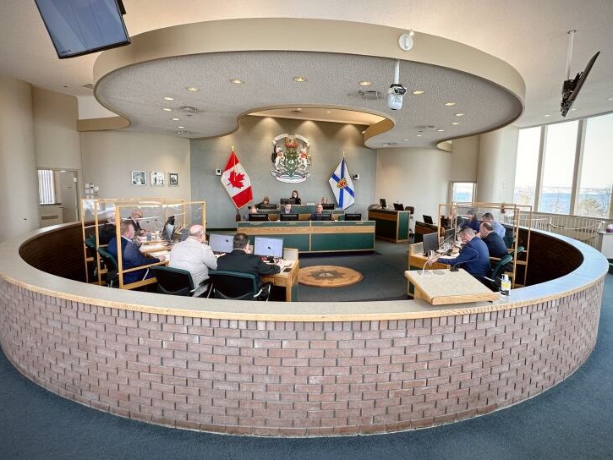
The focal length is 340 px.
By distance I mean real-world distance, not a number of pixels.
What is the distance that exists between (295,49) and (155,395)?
3.59 m

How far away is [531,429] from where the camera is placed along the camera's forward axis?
2.46 metres

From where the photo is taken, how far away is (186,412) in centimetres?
235

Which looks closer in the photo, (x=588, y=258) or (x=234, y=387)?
(x=234, y=387)

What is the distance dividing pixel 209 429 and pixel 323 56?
154 inches

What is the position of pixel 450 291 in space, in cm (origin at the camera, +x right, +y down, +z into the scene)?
(100, 43, 235)

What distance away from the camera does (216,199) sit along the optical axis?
12398mm

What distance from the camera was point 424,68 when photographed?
4.33 meters

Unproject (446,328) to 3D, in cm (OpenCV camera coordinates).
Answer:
(97, 69, 235)

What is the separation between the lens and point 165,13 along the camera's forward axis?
479 cm

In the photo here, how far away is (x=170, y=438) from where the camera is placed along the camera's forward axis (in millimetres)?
2270

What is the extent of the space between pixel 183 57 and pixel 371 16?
2615mm

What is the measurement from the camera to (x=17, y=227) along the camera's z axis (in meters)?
8.08

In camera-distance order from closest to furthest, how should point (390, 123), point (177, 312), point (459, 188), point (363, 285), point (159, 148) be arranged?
point (177, 312) → point (363, 285) → point (390, 123) → point (159, 148) → point (459, 188)

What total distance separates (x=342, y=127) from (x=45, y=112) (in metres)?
9.61

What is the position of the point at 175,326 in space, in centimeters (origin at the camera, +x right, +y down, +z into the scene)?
(-90, 66, 228)

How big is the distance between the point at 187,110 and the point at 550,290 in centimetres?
665

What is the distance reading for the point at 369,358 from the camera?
2.27 metres

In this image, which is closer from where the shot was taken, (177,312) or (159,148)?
(177,312)

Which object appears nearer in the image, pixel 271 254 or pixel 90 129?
pixel 271 254

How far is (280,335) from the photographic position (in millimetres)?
2210

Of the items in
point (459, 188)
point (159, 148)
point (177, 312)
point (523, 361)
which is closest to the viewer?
point (177, 312)

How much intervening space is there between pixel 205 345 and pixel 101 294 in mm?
885
